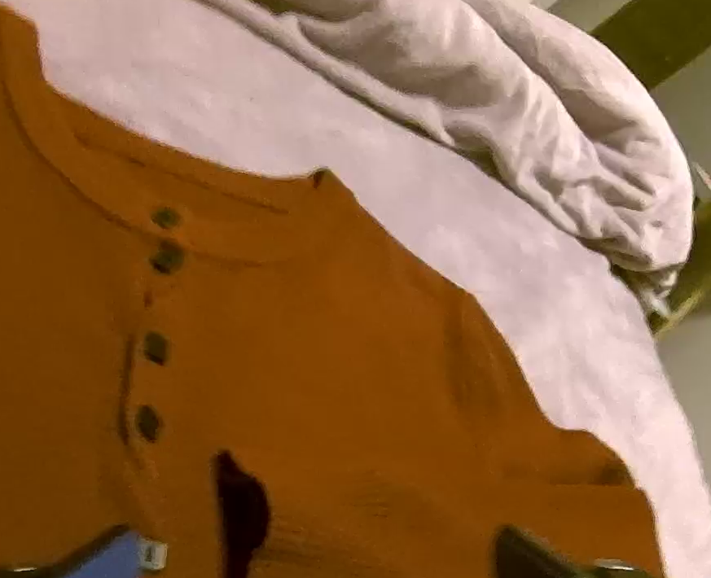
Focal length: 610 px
Input: which one closer to camera, the point at (662, 510) or the ribbed cuff seen at (339, 563)?
[A] the point at (662, 510) [B] the ribbed cuff seen at (339, 563)
Output: B
Input: what depth is the point at (108, 255) at
[A] 0.205 m [B] 0.338 m [C] 0.557 m
Output: A
Input: Taking 0.2 m as the threshold, is the point at (405, 199) beyond it from the camera?
[A] Yes [B] No
Output: A
Input: Which is nearer to the camera, would you say: the point at (89, 104) or the point at (577, 37)?
[A] the point at (89, 104) [B] the point at (577, 37)
Output: A
Input: Does the point at (669, 165) lie farther from the camera than the point at (594, 508)?
[A] No [B] Yes
Output: B
